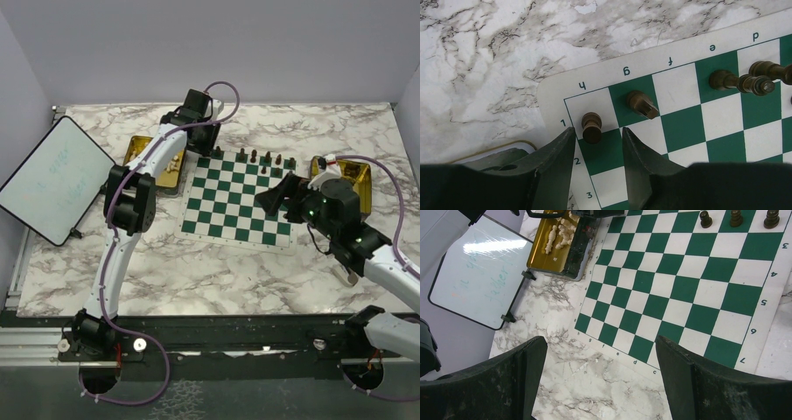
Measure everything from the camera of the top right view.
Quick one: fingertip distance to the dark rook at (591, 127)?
1.8 cm

